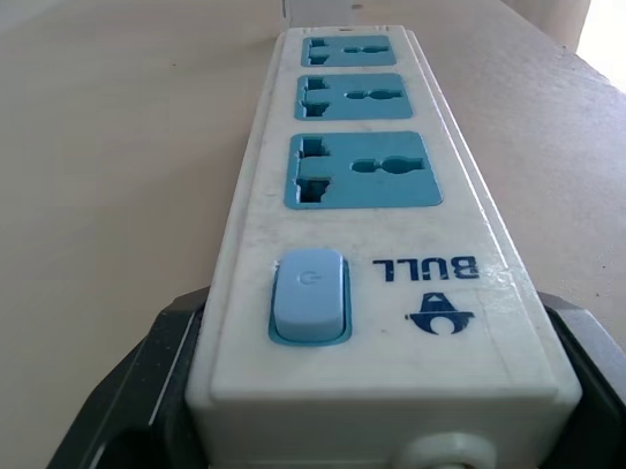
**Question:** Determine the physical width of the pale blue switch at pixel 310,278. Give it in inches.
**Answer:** ~0.4 inches

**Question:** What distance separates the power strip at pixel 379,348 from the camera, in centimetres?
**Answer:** ~6.7 centimetres

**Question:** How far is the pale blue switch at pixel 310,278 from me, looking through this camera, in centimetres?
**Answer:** ~7.3 centimetres

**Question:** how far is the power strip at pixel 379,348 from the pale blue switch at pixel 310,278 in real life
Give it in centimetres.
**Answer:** ~1.6 centimetres

